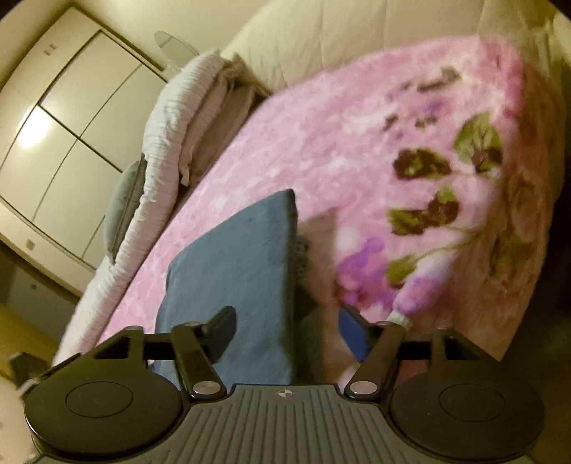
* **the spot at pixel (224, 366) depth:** 7.9 in.
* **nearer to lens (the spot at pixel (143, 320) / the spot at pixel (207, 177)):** The spot at pixel (143, 320).
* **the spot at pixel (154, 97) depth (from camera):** 69.7 in.
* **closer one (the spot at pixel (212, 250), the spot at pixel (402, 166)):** The spot at pixel (402, 166).
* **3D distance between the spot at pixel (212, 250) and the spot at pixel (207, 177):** 22.8 in.
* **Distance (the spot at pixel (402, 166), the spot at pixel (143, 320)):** 24.1 in.
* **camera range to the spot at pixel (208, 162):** 34.2 in.
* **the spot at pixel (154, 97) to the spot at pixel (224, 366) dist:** 90.2 in.
